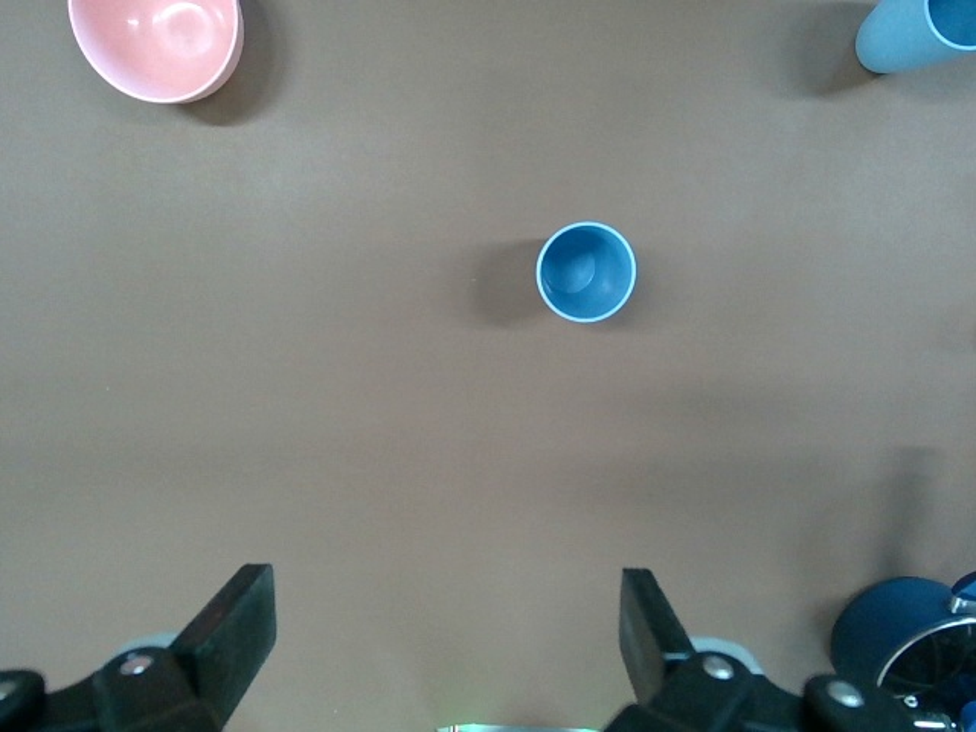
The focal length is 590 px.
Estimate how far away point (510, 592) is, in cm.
64.4
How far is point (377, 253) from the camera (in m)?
0.565
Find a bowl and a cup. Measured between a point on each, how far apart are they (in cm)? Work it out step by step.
Bowl: at (163, 52), depth ~ 51.6 cm
Cup: at (587, 266), depth ~ 55.8 cm
Offset across the image ~ 42.2 cm
Depth offset = 55.8 - 51.6 = 4.2 cm
Straight-line distance = sqrt(offset across the image**2 + depth offset**2) = sqrt(42.2**2 + 4.2**2) = 42.4 cm
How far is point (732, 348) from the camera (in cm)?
58.3
